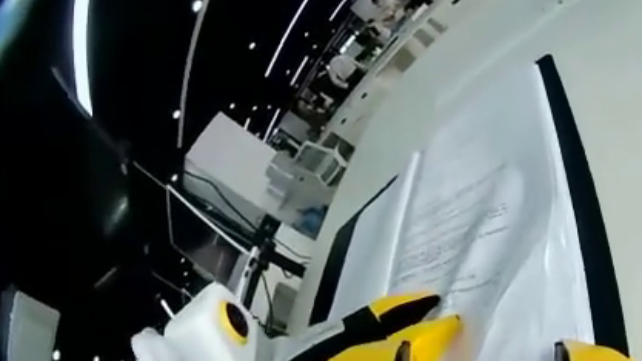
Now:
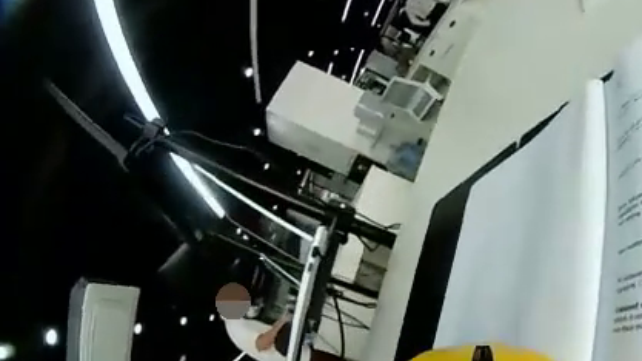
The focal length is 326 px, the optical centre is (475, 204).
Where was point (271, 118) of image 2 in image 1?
[189, 165]
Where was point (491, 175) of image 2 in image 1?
[371, 206]
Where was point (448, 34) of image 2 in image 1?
[359, 105]
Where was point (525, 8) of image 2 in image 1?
[410, 99]
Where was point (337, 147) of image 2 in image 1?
[247, 204]
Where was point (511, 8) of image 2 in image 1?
[407, 91]
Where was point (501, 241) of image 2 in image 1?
[371, 235]
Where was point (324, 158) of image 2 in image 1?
[234, 213]
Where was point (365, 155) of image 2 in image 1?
[273, 215]
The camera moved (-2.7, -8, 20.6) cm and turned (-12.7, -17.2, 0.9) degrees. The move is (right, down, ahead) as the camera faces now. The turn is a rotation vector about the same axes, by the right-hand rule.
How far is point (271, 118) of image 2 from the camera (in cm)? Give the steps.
Match in image 1: (189, 165)
Lens distortion: too large to triangulate
Estimated depth ~ 377.0 cm
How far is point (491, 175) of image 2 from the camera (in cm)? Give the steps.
Match in image 1: (371, 206)
Lens distortion: small
Without the rotation = (371, 206) rotated by (12.7, 17.2, -0.9) degrees = (471, 135)
Parallax in y = 135 - 175 = -40 px
Pixels from centre = 135 - 204 = -69 px
Depth = (focal length * move down - pixels from centre * move ahead) / parallax = (326 * (-8) - (-69) * 20.6) / (-40) = (-2608 - (-1421.4)) / (-40) = -1186.6 / (-40) = 29.7 cm
